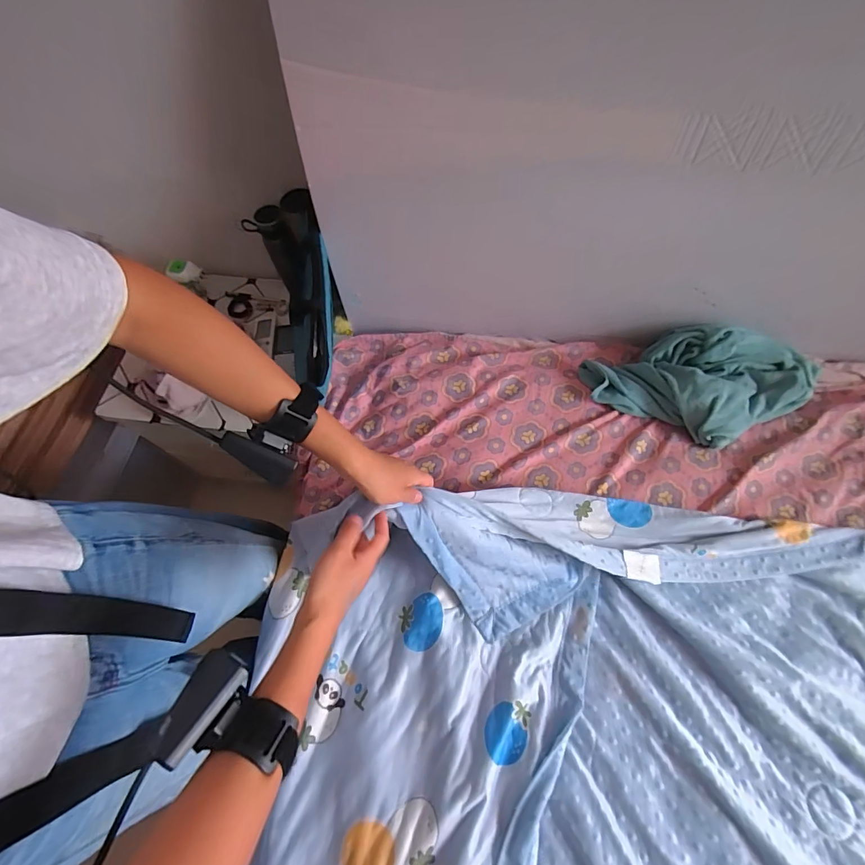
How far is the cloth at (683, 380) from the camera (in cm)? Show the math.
Edges: (579, 375), (817, 368)
Real size ≈ 40.8 cm
Size in the image = √((817 − 579)² + (375 − 368)²) = 238 px
Focal length ≈ 420 px
Depth = focal length × real size ÷ size in the image = 420 × 40.8 ÷ 238 = 72.0 cm
